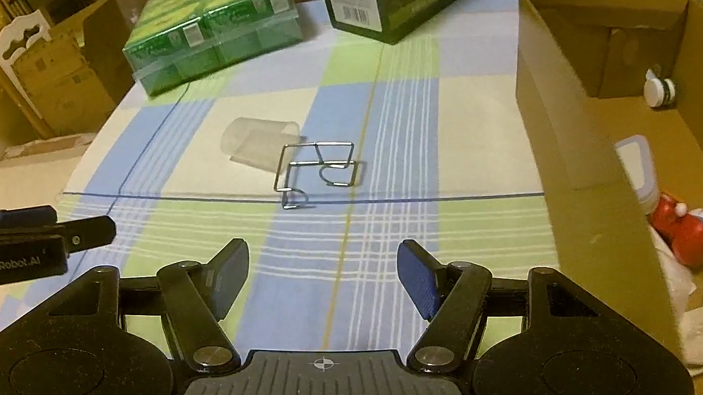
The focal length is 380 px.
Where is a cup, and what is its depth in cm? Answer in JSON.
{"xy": [259, 144], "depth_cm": 40.9}
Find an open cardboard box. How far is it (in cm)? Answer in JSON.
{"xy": [577, 120], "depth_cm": 18.4}
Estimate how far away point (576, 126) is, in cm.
18.7
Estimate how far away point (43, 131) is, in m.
1.179
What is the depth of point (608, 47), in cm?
28.8
